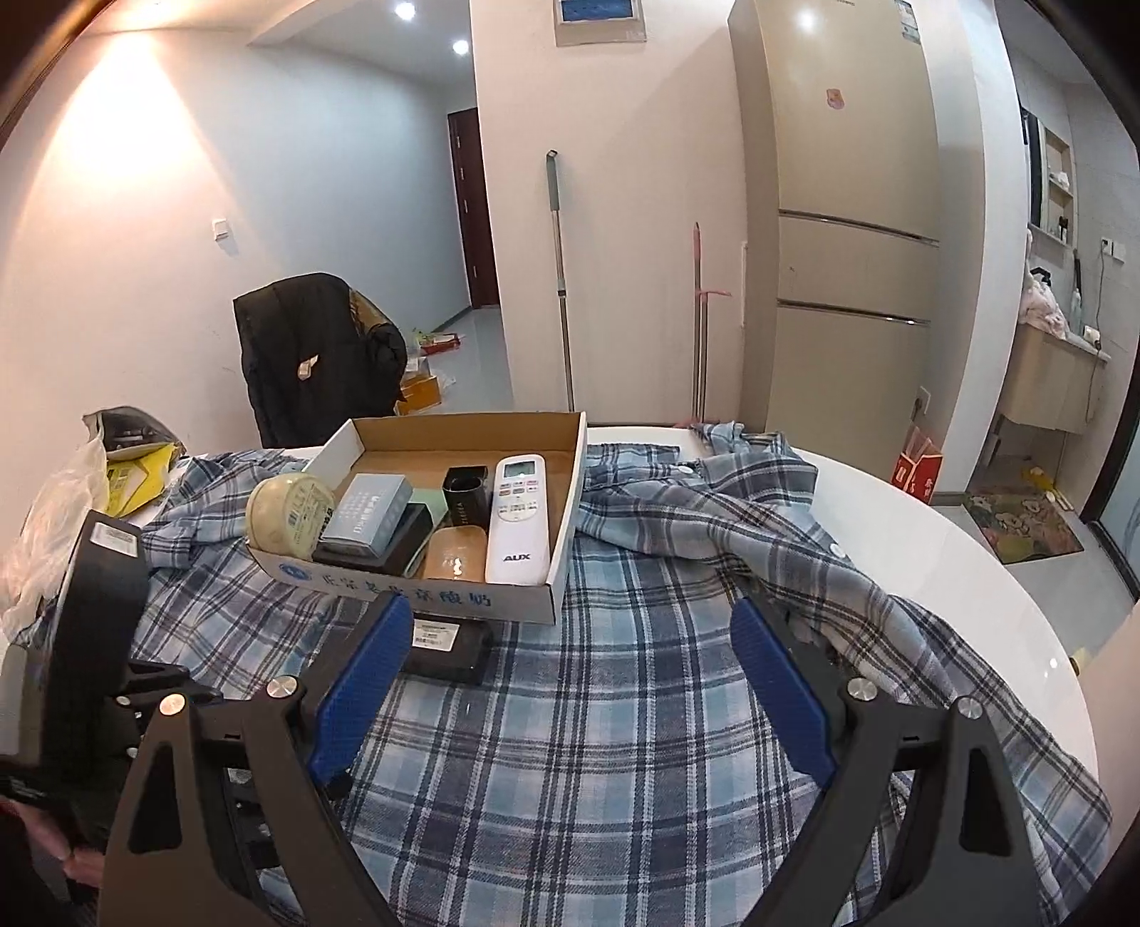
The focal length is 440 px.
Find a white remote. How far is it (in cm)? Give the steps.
Position in the image: (519, 517)
Endpoints: (490, 517), (548, 521)
Span in pixels = √((548 − 490)² + (521 − 517)²) = 58 px
Real span ≈ 4.2 cm
Depth = focal length × real span ÷ span in pixels = 440 × 4.2 ÷ 58 = 31.9 cm
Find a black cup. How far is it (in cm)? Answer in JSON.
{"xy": [465, 492], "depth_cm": 29.9}
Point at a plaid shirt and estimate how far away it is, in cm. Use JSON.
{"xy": [642, 714], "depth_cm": 20.0}
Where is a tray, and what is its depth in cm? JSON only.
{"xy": [428, 600], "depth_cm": 25.4}
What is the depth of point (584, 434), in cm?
34.0
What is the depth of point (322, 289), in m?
1.25
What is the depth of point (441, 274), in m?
3.63
